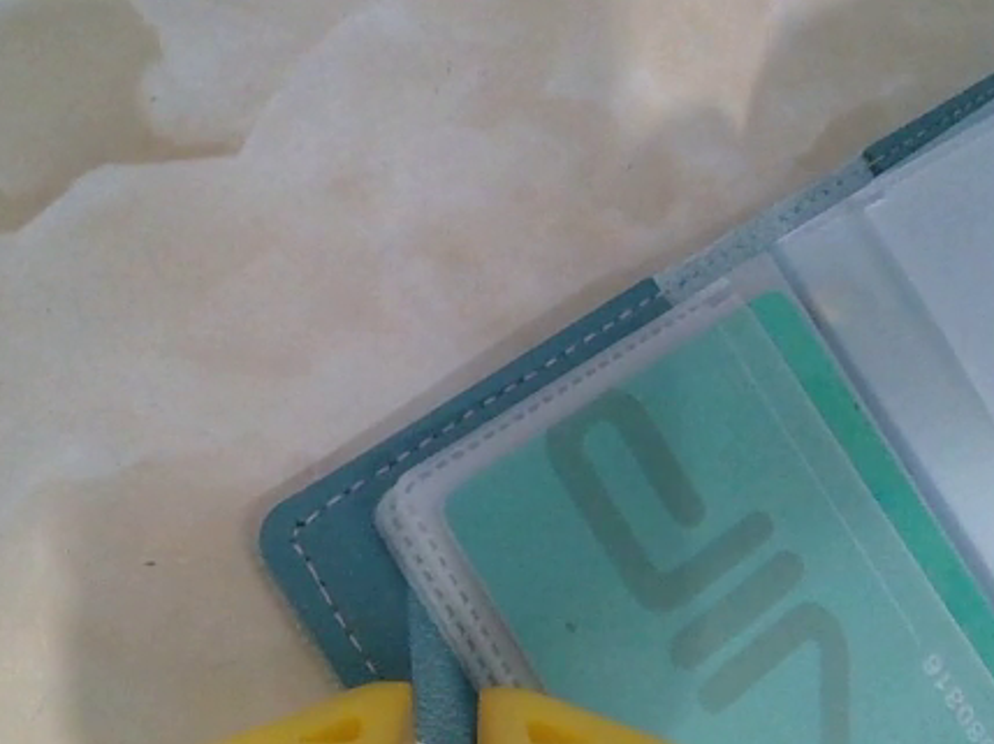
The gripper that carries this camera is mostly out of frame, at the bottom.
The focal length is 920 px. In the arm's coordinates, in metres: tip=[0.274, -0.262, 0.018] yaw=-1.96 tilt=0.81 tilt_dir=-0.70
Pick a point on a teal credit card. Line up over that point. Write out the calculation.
Teal credit card: at (714, 564)
Going straight down, the gripper lands at: (446, 732)
Gap right in the picture ≈ 0.030 m
Gap up in the picture ≈ 0.018 m
Picture right, in the arm's axes = (cos(yaw), sin(yaw)) = (cos(-1.96), sin(-1.96)) = (-0.379, -0.925)
Picture up, in the arm's axes = (-sin(yaw), cos(yaw)) = (0.925, -0.379)
Move = gap right * picture right + gap up * picture up = 0.030 * (-0.379, -0.925) + 0.018 * (0.925, -0.379) = (0.005, -0.035) m
Goal = tip + move = (0.274, -0.262) + (0.005, -0.035) = (0.279, -0.297) m
Distance to move = sqrt(0.005^2 + (-0.035)^2) = 0.035 m
Lined up to begin with (within 0.02 m)? 0.035 >= 0.02, so no
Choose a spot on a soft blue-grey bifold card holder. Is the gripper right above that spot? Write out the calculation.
Soft blue-grey bifold card holder: at (832, 513)
Going straight down, the gripper lands at: (446, 732)
Gap right in the picture ≈ 0.046 m
Gap up in the picture ≈ 0.024 m
Picture right, in the arm's axes = (cos(yaw), sin(yaw)) = (cos(-1.96), sin(-1.96)) = (-0.379, -0.925)
Picture up, in the arm's axes = (-sin(yaw), cos(yaw)) = (0.925, -0.379)
Move = gap right * picture right + gap up * picture up = 0.046 * (-0.379, -0.925) + 0.024 * (0.925, -0.379) = (0.005, -0.052) m
Goal = tip + move = (0.274, -0.262) + (0.005, -0.052) = (0.279, -0.314) m
Distance to move = sqrt(0.005^2 + (-0.052)^2) = 0.052 m
Lined up (within 0.02 m)? 0.052 >= 0.02, so no
